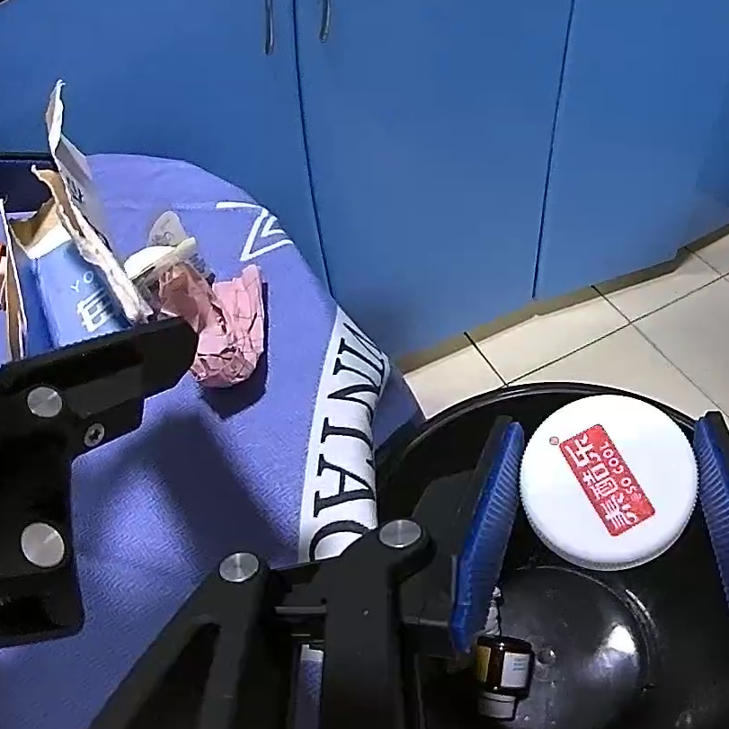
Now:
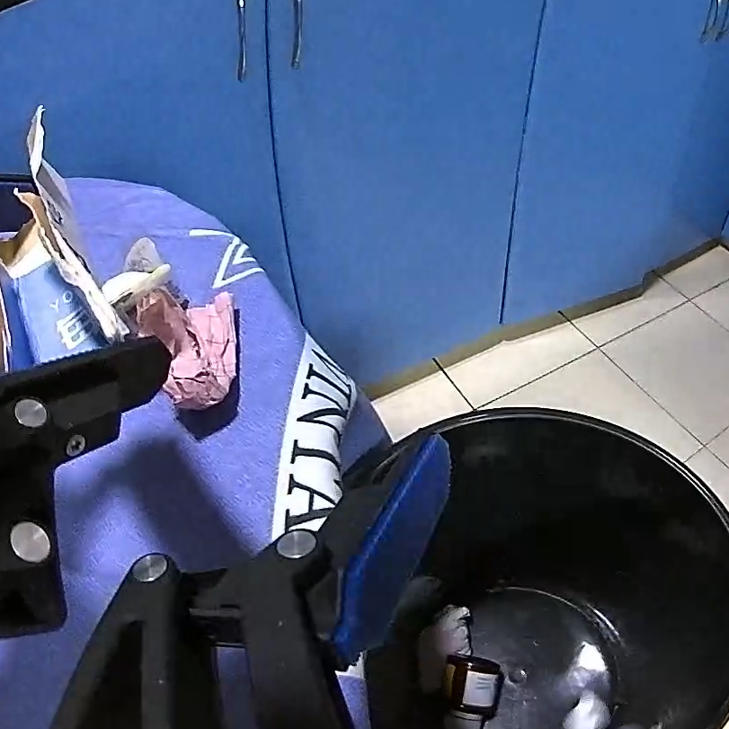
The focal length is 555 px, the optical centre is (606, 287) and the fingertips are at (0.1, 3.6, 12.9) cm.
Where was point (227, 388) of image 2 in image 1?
[254, 364]
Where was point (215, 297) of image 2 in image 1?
[242, 271]
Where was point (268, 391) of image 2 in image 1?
[298, 367]
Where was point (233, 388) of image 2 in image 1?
[260, 364]
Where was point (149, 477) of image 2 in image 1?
[172, 458]
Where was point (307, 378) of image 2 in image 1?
[339, 354]
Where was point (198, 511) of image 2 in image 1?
[225, 492]
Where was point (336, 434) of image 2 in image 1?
[369, 411]
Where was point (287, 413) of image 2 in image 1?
[317, 389]
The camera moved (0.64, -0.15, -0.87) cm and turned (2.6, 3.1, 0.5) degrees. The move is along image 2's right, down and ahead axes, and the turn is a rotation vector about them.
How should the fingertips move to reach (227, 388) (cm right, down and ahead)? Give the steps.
Same point in image 1: (254, 364)
Lens distortion: too large to triangulate
Depth by eye ≈ 19.0 cm
Right of the camera ≈ -16.0 cm
Down from the camera ≈ 4.2 cm
From the fingertips = (right, down, depth) − fingertips = (-16.0, 4.2, 19.0) − (0.1, 3.6, 12.9) = (-16.1, 0.6, 6.1) cm
Between the fingers? no
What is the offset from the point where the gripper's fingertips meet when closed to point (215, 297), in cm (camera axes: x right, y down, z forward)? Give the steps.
Same point in image 1: (242, 271)
Lens distortion: too large to triangulate
Depth by eye ≈ 23.6 cm
Right of the camera ≈ -20.4 cm
Down from the camera ≈ 0.5 cm
From the fingertips = (right, down, depth) − fingertips = (-20.4, 0.5, 23.6) − (0.1, 3.6, 12.9) = (-20.5, -3.1, 10.7) cm
Between the fingers? no
